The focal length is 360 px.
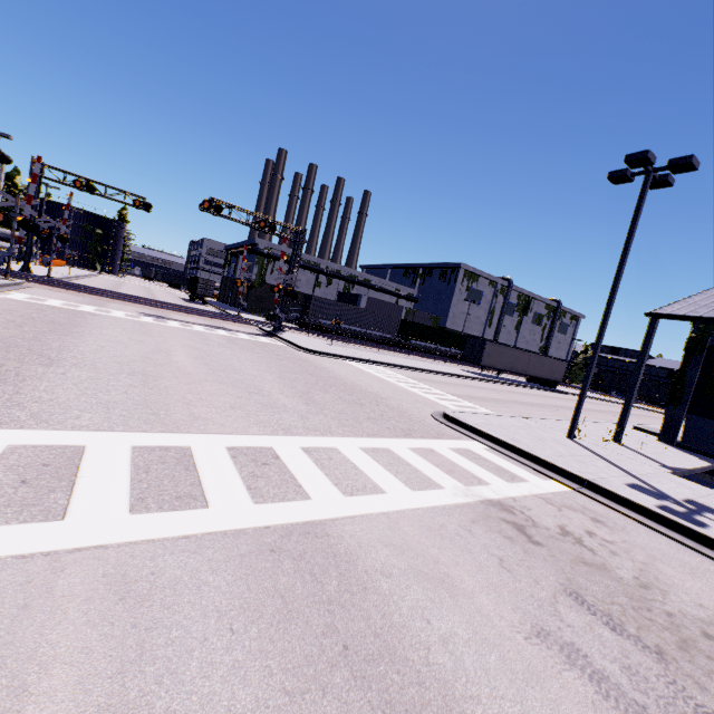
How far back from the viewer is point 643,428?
67.1 feet

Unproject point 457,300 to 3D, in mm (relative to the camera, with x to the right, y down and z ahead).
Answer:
(17119, -9553, 60531)

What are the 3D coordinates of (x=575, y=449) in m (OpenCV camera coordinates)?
(7.09, 2.99, 11.61)

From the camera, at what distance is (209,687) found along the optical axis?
7.96 ft

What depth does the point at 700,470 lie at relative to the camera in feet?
45.3

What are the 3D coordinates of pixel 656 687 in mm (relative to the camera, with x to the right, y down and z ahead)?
(2770, 3058, 3301)

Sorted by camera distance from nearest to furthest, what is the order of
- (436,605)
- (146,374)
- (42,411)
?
1. (436,605)
2. (42,411)
3. (146,374)

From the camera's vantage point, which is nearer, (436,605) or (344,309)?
(436,605)

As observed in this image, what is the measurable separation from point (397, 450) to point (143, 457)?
508 cm

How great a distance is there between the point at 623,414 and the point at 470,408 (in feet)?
19.8

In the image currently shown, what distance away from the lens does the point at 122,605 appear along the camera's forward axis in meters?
2.87

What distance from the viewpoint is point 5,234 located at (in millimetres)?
48938

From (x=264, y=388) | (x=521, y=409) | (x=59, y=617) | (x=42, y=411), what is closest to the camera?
(x=59, y=617)

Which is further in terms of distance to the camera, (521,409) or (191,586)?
(521,409)

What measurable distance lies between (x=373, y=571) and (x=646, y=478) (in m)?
10.0

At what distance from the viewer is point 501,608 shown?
3855 mm

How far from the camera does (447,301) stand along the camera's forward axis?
59.9 metres

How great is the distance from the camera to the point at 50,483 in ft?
13.6

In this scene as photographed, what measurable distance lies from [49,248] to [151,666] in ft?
321

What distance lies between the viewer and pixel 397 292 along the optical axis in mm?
64125

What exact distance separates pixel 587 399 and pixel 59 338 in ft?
157

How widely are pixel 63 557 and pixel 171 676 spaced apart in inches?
62.9

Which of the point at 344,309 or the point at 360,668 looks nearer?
the point at 360,668
